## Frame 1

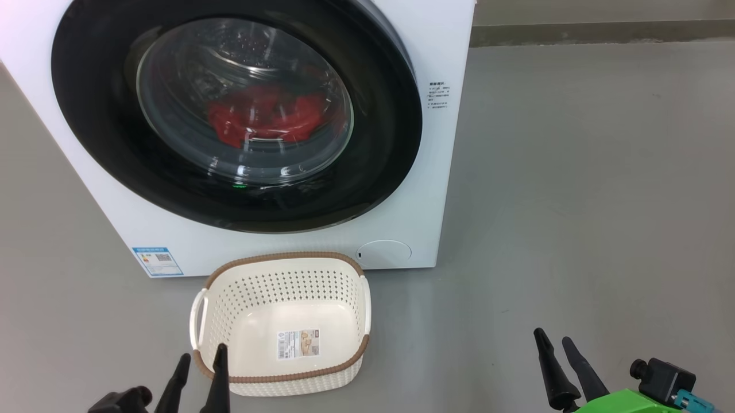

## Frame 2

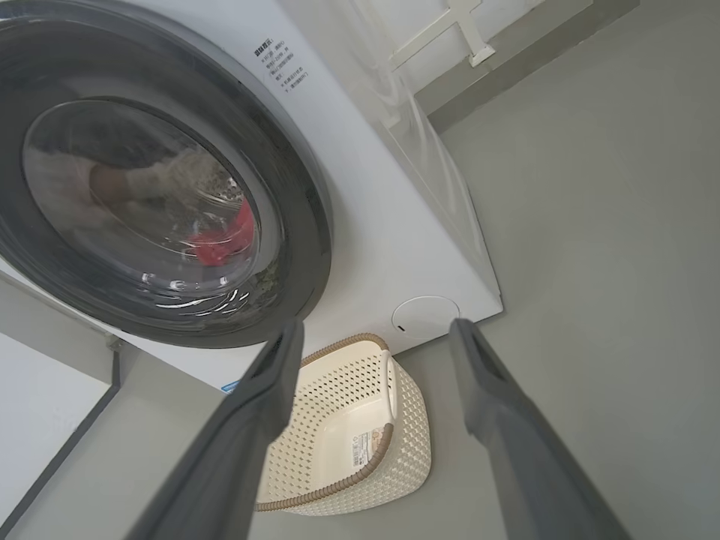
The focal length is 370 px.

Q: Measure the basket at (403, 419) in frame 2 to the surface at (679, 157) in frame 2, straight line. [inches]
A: 22.1 inches.
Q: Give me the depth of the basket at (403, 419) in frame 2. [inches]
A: 17.7 inches.
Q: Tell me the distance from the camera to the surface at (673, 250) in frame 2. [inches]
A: 18.0 inches.
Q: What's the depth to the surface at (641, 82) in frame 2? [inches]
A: 26.7 inches.
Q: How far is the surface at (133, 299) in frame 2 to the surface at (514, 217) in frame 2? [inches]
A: 25.4 inches.
